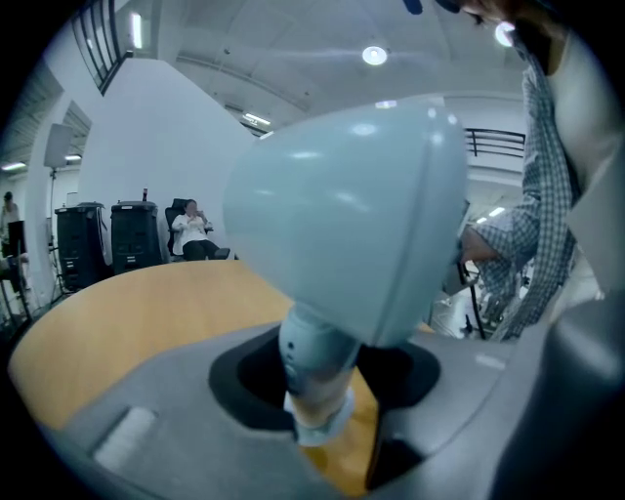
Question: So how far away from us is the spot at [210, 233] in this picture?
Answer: approximately 2038 millimeters

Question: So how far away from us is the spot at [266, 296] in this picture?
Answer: approximately 404 millimeters

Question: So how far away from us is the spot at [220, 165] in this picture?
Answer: approximately 1917 millimeters

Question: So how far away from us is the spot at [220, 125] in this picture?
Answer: approximately 1689 millimeters

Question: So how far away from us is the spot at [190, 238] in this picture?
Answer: approximately 1497 millimeters

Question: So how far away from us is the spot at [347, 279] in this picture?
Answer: approximately 58 millimeters

